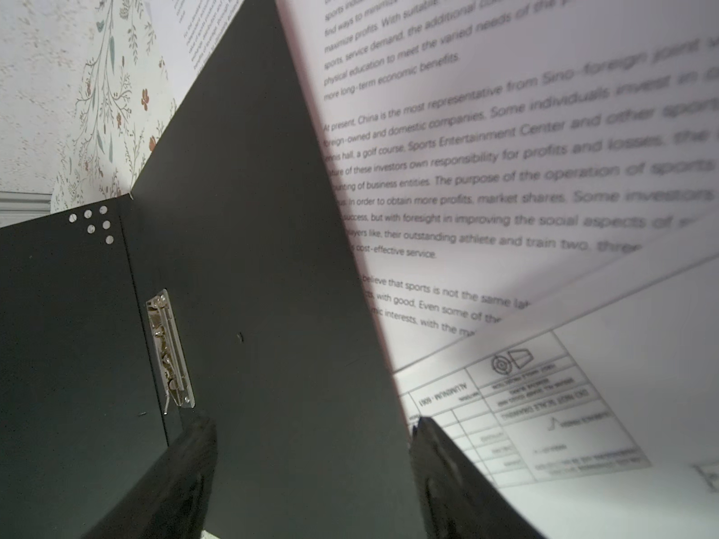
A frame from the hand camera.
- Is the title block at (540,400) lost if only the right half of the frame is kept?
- No
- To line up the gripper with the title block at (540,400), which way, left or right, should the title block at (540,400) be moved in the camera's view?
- Left
